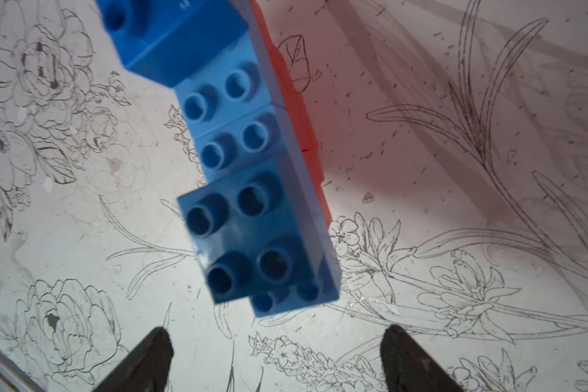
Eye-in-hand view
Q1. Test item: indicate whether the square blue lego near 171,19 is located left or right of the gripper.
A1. left

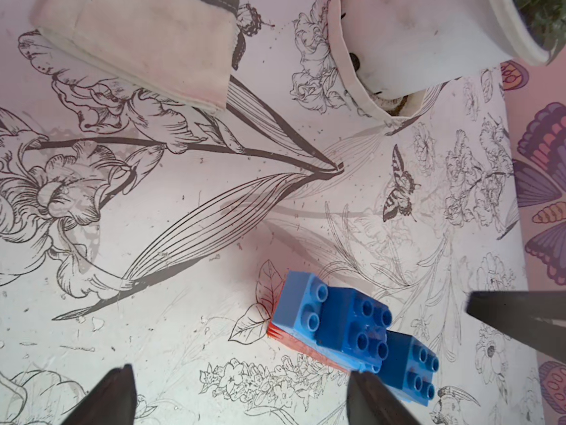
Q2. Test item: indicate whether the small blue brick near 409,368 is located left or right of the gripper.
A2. right

